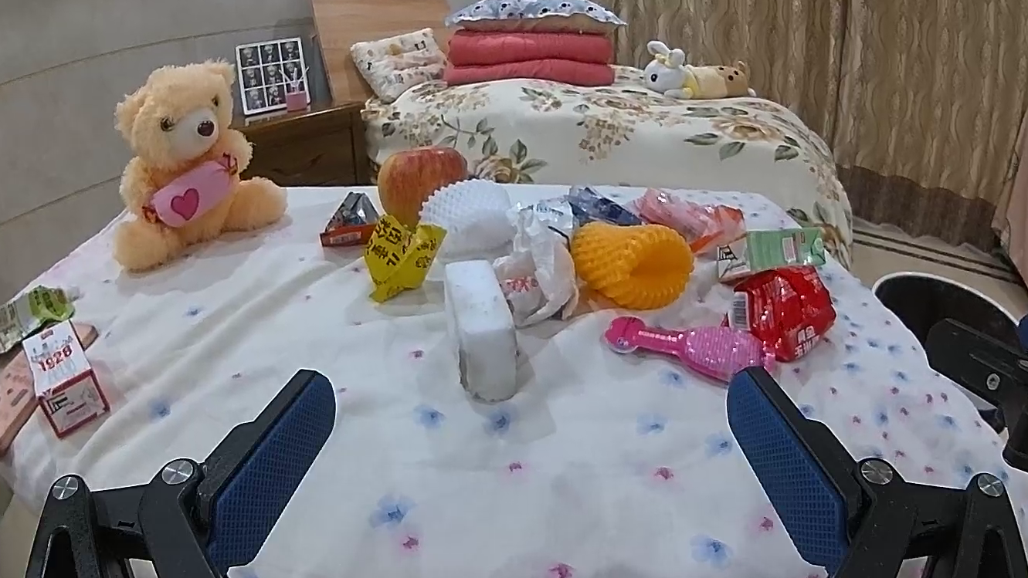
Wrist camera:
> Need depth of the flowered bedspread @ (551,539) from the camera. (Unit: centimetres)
16.4 centimetres.
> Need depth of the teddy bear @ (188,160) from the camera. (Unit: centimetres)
37.6 centimetres.
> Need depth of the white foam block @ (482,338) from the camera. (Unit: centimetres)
22.5 centimetres.
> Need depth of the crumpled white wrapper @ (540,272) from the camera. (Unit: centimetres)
29.1 centimetres.
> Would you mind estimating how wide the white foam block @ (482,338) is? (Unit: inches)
1.2 inches.
